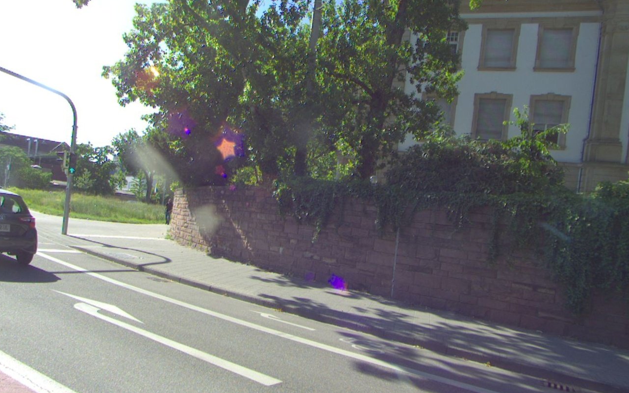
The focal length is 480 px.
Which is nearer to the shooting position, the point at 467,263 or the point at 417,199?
the point at 467,263

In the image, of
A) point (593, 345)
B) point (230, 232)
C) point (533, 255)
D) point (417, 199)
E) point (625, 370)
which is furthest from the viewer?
point (230, 232)

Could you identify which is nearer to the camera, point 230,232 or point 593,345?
point 593,345

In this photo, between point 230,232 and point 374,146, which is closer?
point 230,232

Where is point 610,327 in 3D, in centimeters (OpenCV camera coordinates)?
(524, 227, 915)

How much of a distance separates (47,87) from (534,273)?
54.8ft

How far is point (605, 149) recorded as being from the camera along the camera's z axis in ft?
92.5

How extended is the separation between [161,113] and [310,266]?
9.07 meters

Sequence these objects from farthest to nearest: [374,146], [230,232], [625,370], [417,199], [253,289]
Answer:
[374,146], [230,232], [417,199], [253,289], [625,370]

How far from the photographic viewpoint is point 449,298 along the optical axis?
419 inches

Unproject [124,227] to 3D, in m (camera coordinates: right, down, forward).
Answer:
(-10.78, 1.64, 26.47)

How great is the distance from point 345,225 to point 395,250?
1520 mm

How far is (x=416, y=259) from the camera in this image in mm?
11143

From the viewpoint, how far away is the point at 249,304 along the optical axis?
9294 millimetres

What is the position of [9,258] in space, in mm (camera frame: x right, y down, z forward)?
(-6968, 1359, 10326)

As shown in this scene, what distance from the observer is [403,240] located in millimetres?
11348

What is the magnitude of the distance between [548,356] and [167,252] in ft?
38.8

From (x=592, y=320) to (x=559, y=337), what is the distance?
2.11 feet

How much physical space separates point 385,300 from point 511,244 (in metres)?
2.84

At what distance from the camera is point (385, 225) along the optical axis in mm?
11569

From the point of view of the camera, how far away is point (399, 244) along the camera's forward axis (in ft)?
37.4

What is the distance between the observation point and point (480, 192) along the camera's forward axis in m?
10.7

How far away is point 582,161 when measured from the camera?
29.1 m
